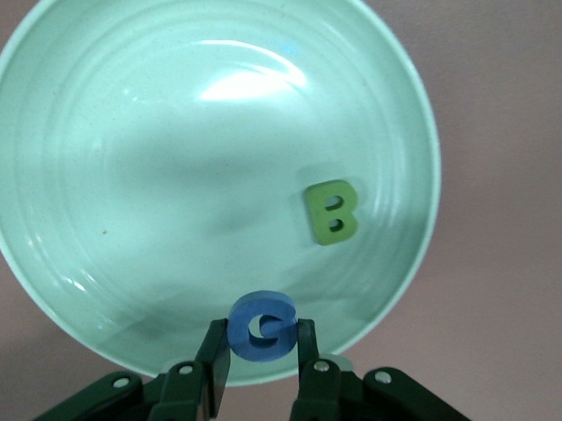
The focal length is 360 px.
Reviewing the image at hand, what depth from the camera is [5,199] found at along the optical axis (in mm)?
156

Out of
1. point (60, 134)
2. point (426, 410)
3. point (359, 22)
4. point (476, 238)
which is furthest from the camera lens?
point (476, 238)

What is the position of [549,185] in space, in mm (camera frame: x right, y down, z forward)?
(144, -14, 187)

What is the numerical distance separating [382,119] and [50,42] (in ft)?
0.477

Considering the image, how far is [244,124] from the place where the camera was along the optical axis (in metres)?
0.171

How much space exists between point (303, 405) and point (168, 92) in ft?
0.464

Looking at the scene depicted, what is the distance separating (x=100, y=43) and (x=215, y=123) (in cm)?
5.9

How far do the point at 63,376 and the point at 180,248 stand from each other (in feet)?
0.363

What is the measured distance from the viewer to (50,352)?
0.204 meters

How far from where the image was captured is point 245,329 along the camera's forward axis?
5.74 inches

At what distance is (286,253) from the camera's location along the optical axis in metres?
0.189

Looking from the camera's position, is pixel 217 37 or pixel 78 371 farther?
pixel 78 371

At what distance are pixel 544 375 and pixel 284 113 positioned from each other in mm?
230

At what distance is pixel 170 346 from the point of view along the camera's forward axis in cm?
18.9

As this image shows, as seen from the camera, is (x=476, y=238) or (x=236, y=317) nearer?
(x=236, y=317)

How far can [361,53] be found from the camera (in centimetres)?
15.4

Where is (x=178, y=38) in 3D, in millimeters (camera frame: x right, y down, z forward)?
(-46, -77, 157)

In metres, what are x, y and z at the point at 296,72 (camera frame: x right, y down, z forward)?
(0.007, -0.064, 0.164)

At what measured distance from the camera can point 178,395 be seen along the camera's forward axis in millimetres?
101

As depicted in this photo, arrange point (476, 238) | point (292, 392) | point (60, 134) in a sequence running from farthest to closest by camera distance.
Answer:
point (292, 392) → point (476, 238) → point (60, 134)

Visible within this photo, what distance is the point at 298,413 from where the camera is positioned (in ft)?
0.288

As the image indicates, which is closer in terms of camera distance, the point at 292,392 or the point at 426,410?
the point at 426,410

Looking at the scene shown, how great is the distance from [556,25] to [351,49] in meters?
0.101
